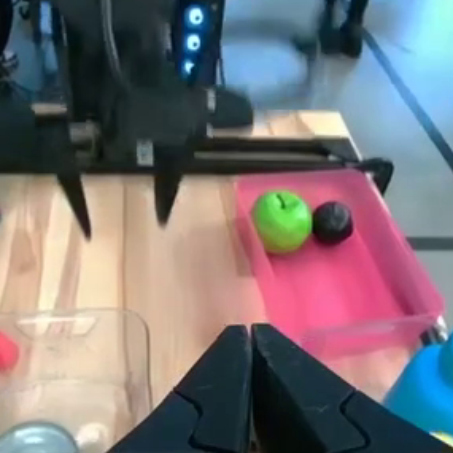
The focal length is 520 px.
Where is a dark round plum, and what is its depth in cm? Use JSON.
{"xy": [331, 215], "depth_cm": 68.2}
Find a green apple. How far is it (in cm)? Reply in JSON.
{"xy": [282, 213], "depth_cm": 64.3}
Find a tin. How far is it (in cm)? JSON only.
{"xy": [38, 437], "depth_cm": 46.0}
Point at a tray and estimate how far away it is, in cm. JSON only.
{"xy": [352, 299], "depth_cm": 65.1}
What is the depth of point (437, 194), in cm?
227.6
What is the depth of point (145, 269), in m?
0.654
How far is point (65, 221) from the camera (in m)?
0.696
